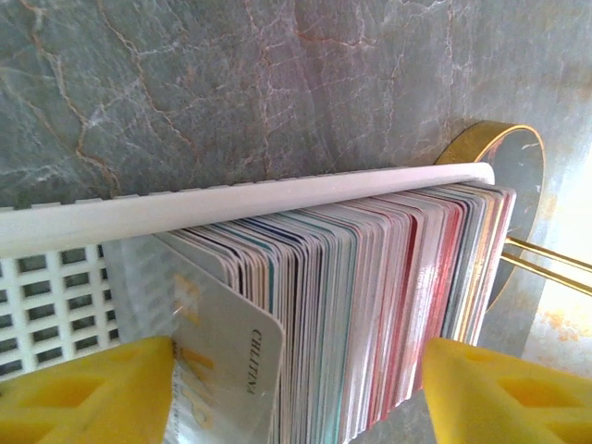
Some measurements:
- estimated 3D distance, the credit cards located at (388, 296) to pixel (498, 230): 70 millimetres.
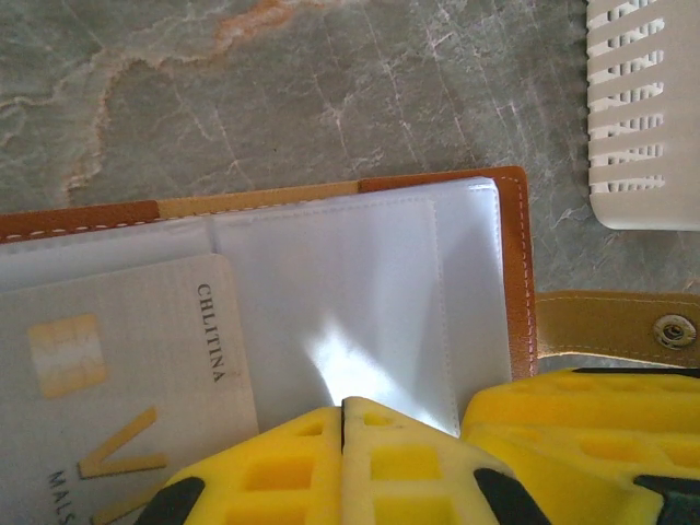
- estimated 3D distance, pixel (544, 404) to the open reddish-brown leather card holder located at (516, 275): 38 millimetres.
